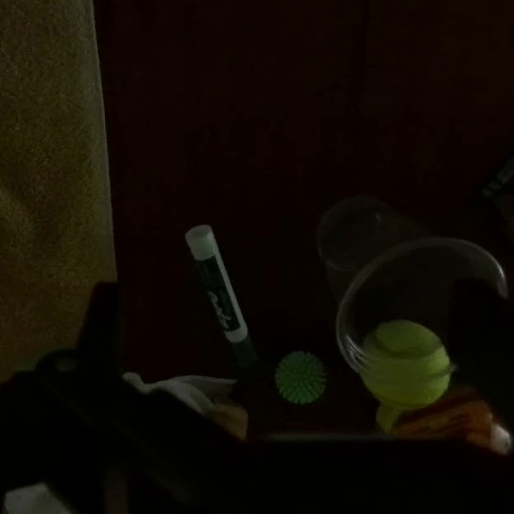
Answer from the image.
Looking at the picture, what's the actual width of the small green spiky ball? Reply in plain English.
A grasp on the small green spiky ball requires a jaw opening of about 0.041m.
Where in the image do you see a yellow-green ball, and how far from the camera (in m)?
(407, 370), 0.425m
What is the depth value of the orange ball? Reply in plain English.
I don't see any orange ball in this image.
